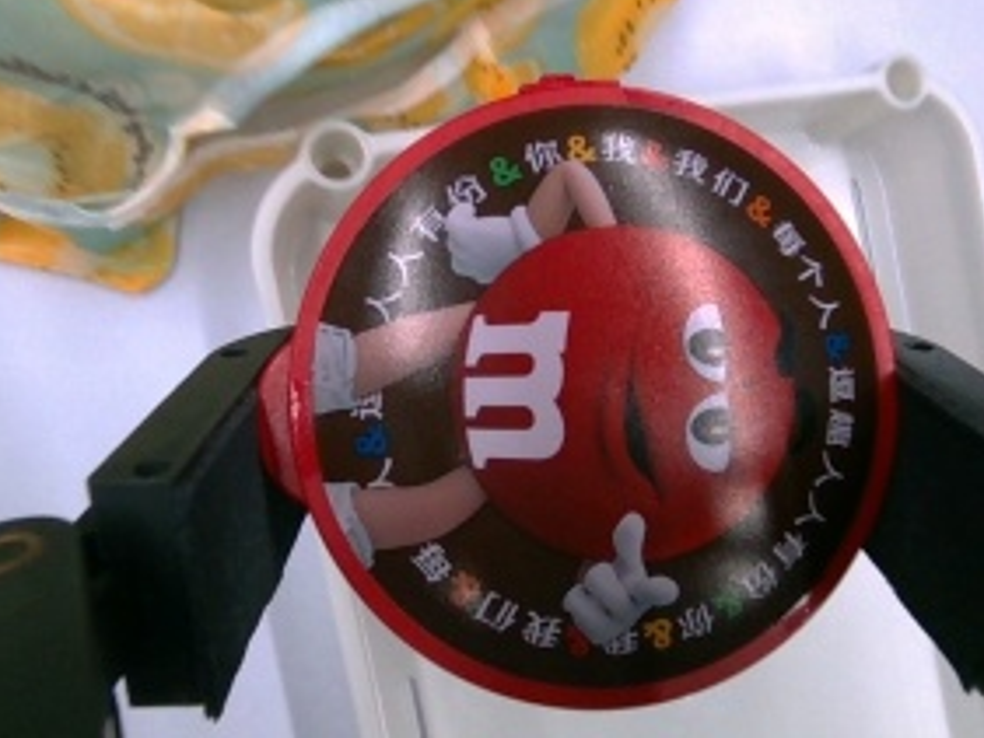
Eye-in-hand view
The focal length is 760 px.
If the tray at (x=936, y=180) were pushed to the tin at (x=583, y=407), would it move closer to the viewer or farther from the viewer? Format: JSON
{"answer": "closer"}

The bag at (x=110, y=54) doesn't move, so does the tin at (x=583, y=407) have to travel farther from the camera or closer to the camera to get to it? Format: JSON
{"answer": "farther"}

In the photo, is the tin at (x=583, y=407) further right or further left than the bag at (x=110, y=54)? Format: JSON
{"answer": "right"}

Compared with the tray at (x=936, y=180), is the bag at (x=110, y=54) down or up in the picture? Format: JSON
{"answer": "up"}

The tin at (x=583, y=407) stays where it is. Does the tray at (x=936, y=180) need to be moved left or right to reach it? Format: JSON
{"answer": "left"}

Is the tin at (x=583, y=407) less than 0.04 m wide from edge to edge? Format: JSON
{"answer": false}

